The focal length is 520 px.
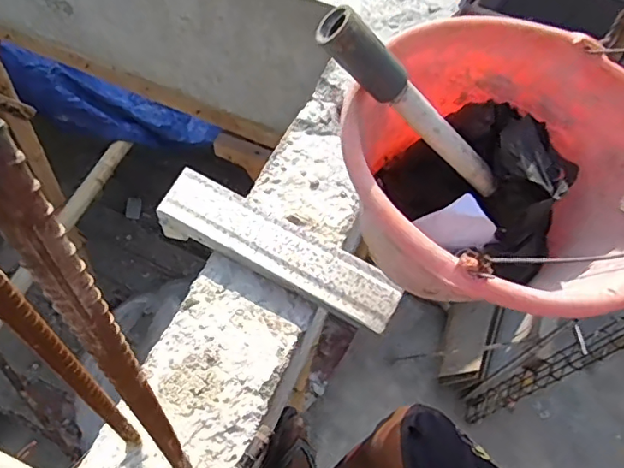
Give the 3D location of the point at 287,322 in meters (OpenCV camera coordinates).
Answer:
(-0.032, 0.109, 0.621)

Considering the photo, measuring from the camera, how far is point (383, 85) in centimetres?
37.7

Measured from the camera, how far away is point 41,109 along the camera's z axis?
7.314 ft

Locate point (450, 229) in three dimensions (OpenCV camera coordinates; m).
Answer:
(0.118, -0.002, 0.465)

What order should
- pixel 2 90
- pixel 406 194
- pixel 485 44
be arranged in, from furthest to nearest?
pixel 2 90 > pixel 406 194 > pixel 485 44

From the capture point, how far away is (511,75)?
45.6 cm

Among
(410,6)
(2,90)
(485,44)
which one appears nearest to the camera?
(485,44)

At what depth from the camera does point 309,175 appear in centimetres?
74.9

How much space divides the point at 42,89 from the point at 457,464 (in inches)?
88.93

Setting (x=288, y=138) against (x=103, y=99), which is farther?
(x=103, y=99)

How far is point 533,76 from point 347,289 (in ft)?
0.960

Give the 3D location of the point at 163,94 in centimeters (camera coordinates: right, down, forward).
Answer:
(-38.2, -34.9, 132.8)

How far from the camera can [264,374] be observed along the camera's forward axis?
581mm

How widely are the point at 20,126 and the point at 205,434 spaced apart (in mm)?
1752

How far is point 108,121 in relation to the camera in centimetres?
239.1

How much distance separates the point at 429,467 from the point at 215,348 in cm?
26.2

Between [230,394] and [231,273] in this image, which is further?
[231,273]

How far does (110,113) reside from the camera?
241.2 cm

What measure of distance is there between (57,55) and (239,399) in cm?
120.1

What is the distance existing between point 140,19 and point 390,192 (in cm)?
87.8

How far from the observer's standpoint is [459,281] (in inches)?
13.73

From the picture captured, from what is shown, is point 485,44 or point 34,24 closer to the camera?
point 485,44

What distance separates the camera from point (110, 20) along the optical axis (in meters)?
1.188
